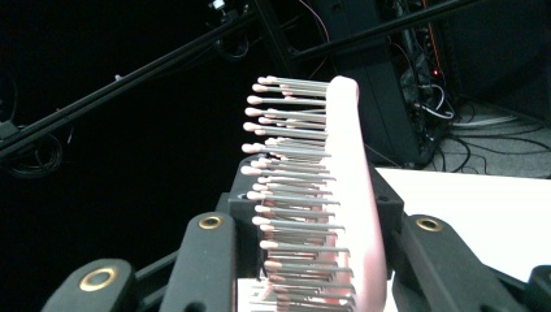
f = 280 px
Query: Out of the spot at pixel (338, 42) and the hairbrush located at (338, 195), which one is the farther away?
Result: the spot at pixel (338, 42)
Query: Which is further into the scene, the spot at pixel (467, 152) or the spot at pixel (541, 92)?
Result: the spot at pixel (467, 152)
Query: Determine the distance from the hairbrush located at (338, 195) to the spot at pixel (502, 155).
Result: approximately 160.7 cm
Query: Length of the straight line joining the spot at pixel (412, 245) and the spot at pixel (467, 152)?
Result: approximately 164.1 cm
